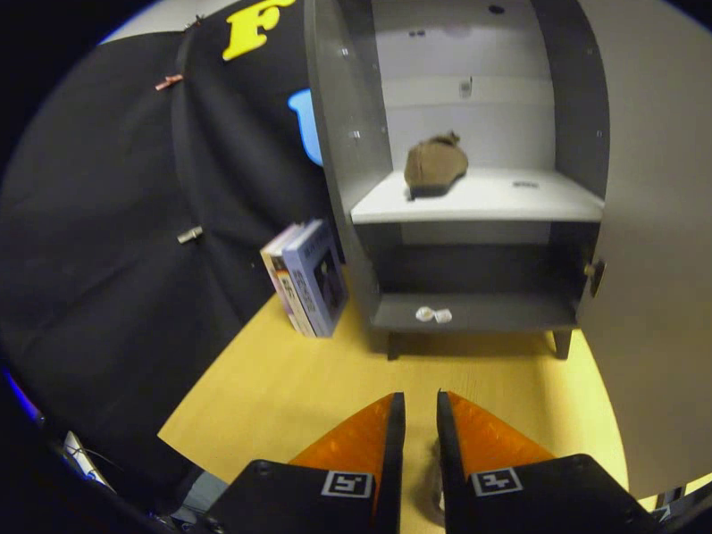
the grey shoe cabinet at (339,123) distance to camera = 33 centimetres
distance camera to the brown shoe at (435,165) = 35 centimetres
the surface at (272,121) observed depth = 70 centimetres
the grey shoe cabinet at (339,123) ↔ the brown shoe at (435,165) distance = 14 centimetres
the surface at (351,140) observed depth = 38 centimetres
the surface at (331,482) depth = 6 centimetres
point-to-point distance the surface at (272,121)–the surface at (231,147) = 15 centimetres
